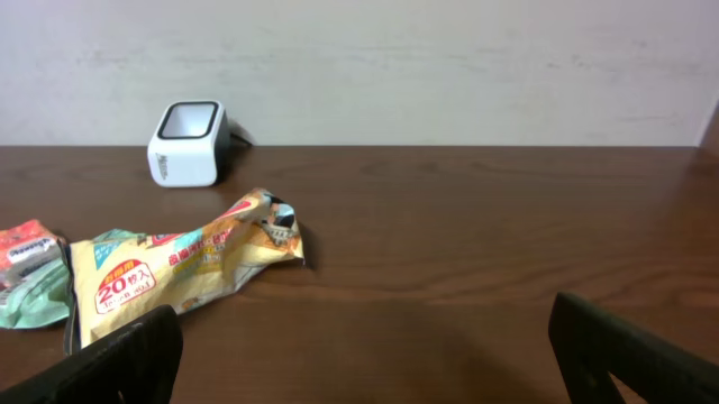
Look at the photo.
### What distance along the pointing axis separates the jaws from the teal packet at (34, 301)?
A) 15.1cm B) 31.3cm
A

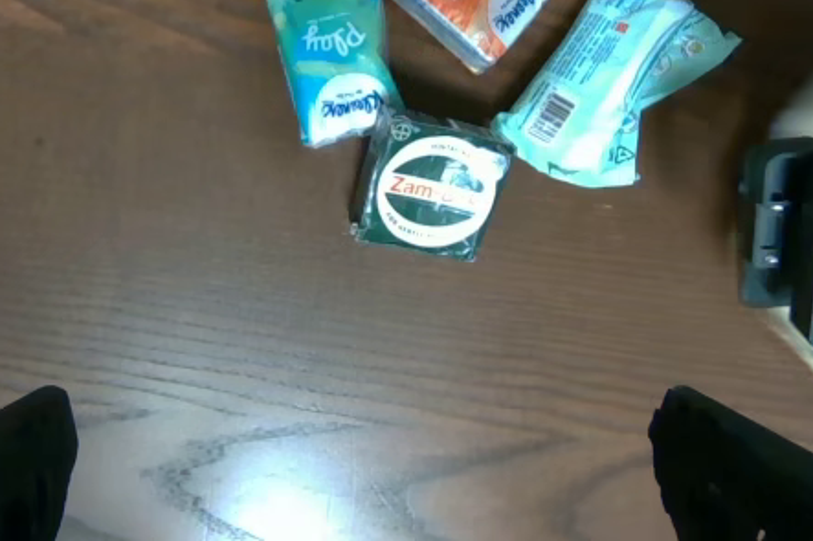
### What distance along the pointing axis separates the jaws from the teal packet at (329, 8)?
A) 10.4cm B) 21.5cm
B

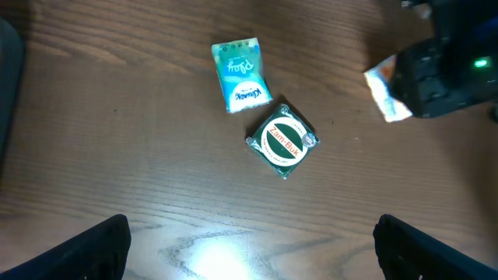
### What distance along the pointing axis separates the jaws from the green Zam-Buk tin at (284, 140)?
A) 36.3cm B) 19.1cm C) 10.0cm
B

